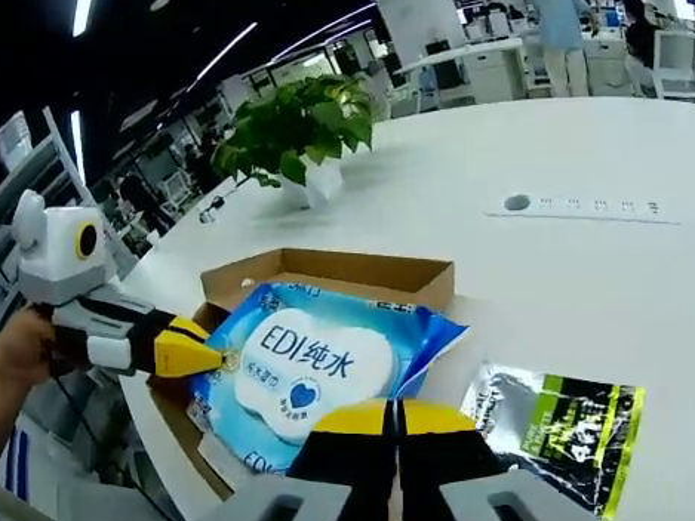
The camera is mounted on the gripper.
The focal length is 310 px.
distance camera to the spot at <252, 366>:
177 mm
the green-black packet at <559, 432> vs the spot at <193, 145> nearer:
the green-black packet at <559, 432>
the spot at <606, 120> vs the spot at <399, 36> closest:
the spot at <606, 120>
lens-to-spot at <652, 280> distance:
208 mm
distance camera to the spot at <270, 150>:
594 mm
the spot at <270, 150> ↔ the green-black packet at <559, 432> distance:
638 mm
